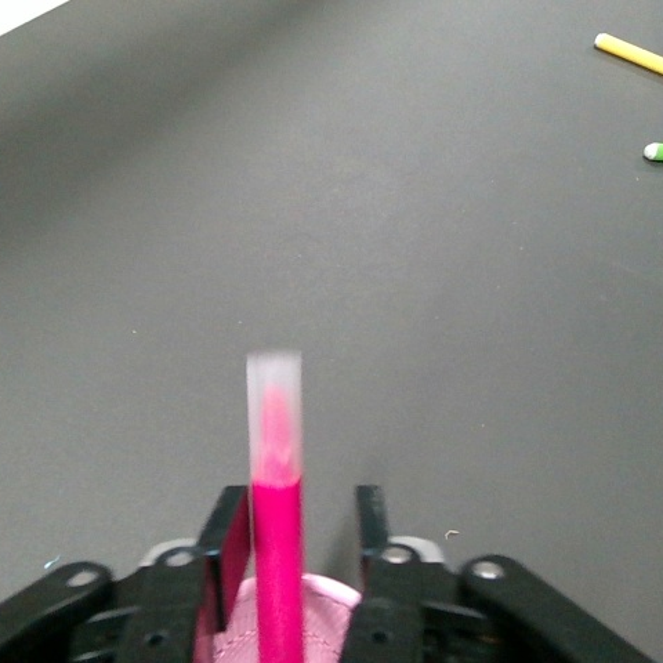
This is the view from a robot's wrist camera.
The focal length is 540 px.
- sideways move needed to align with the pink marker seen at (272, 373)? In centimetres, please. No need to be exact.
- That's 3 cm left.
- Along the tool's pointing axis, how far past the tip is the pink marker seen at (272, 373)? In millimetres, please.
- 151 mm.
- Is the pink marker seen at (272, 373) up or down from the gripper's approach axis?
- You'd move up.
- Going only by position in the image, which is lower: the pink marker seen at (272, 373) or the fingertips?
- The fingertips are lower in the image.
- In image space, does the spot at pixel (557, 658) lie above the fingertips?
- No.
